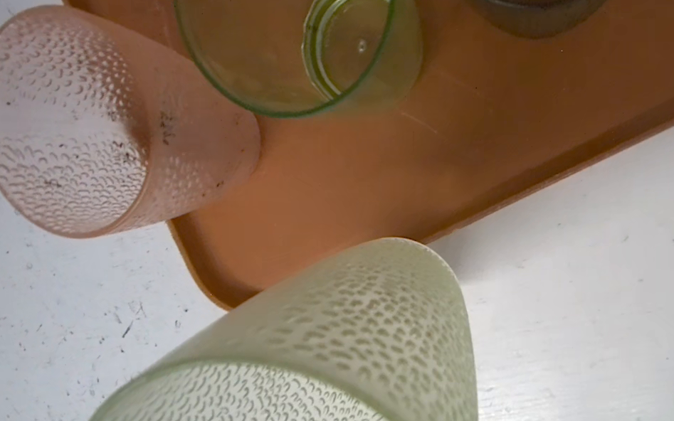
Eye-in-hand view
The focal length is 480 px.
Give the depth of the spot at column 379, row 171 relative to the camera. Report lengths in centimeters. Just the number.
23.8
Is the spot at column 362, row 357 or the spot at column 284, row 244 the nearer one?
spot at column 362, row 357
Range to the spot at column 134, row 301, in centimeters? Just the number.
30.4
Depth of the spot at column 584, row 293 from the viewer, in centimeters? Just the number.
20.4
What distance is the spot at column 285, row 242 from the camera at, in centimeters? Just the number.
26.1
